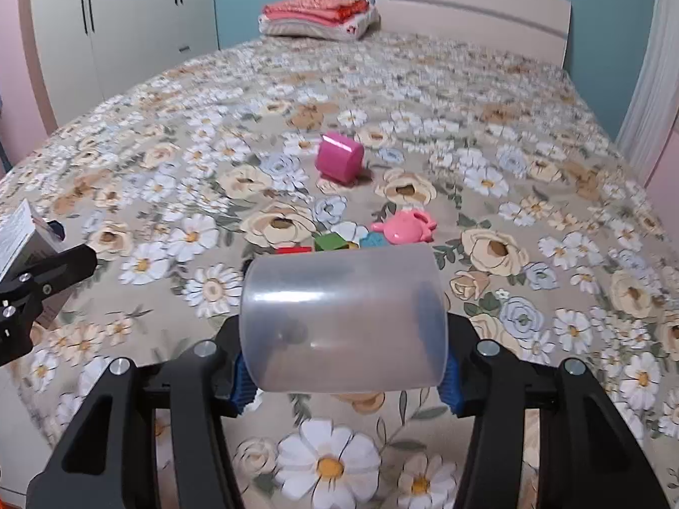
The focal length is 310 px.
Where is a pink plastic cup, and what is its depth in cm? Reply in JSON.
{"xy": [340, 160], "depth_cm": 43.3}
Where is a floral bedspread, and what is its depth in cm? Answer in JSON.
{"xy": [186, 176], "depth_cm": 46.3}
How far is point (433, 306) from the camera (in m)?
0.08
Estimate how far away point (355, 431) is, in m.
0.20
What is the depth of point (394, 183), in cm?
46.2
